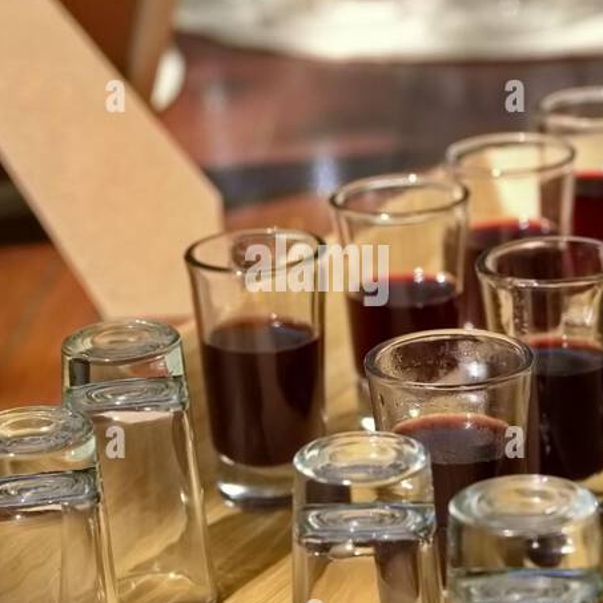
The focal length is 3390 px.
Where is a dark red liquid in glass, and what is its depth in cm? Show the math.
Pixel: (262, 389)
Edges: (260, 320), (264, 466)
Size in the image = √((264 − 260)² + (466 − 320)²) = 146 px
Real size ≈ 4.2 cm
Depth = focal length × real size ÷ size in the image = 3390 × 4.2 ÷ 146 = 97.5 cm
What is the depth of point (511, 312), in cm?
95.2
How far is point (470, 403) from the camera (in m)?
0.868
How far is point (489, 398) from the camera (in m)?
0.867
